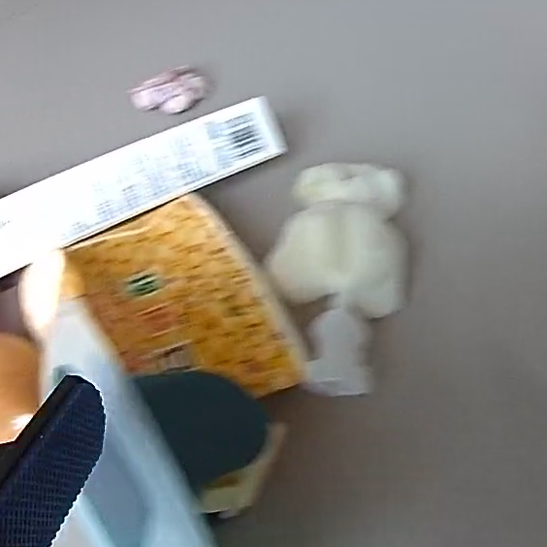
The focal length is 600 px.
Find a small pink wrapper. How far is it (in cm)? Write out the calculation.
Position in the image: (171, 91)
Edge pixels: (134, 106), (208, 81)
Apparent span = √((208 − 134)² + (106 − 81)²) = 78 px
Actual span ≈ 4.2 cm
Distance = focal length × actual span ÷ apparent span = 600 × 4.2 ÷ 78 = 32.3 cm
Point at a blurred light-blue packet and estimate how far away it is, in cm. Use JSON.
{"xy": [154, 542], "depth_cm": 10.8}
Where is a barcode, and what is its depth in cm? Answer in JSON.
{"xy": [238, 136], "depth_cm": 24.6}
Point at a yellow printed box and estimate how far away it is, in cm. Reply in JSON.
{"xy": [193, 290], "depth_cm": 19.9}
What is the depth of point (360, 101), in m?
0.31
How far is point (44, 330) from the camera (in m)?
0.17
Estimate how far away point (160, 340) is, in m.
0.18
